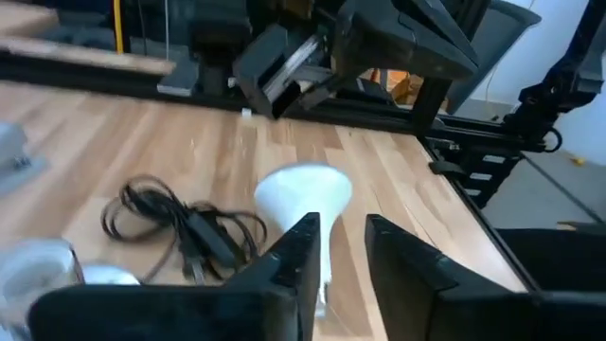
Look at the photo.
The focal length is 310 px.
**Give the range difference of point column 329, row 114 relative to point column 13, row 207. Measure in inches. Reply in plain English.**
The difference in camera distance, point column 329, row 114 minus point column 13, row 207, is 10 inches.

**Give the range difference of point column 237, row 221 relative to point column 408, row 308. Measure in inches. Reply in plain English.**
The difference in camera distance, point column 237, row 221 minus point column 408, row 308, is 9 inches.

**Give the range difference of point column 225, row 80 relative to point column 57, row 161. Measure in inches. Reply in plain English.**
The difference in camera distance, point column 225, row 80 minus point column 57, row 161, is 6 inches.

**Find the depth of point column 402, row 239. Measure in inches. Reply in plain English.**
The distance from the camera to point column 402, row 239 is 3 inches.

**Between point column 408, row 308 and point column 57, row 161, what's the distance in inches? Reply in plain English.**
A string stretched from point column 408, row 308 to point column 57, row 161 would measure 15 inches.

